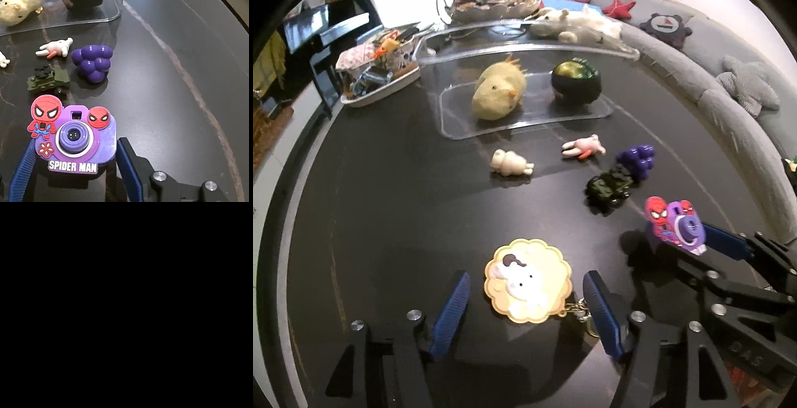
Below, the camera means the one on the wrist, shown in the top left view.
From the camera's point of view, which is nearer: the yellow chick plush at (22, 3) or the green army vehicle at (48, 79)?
the green army vehicle
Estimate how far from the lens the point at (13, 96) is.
about 0.163 meters
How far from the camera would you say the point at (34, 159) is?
about 0.101 meters
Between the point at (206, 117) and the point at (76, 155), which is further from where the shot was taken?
the point at (206, 117)
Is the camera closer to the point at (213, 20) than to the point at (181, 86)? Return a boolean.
false
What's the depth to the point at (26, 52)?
about 0.194 meters
